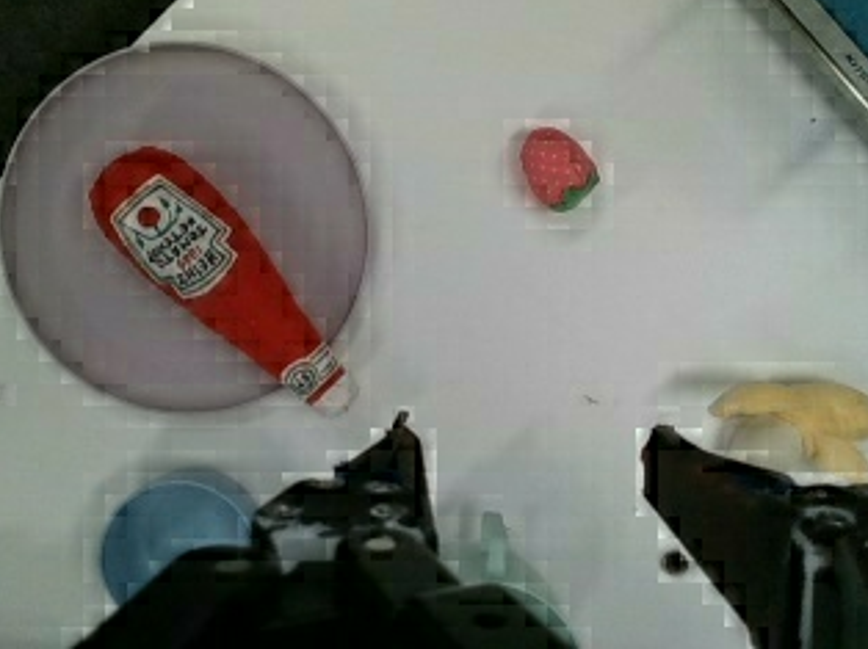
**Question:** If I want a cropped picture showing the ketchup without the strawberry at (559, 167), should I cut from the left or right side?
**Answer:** right

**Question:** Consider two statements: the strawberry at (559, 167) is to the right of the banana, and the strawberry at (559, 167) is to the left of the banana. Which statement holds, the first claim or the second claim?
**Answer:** the second claim

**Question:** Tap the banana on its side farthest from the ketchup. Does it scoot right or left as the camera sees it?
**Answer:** left

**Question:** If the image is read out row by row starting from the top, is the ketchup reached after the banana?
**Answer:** no

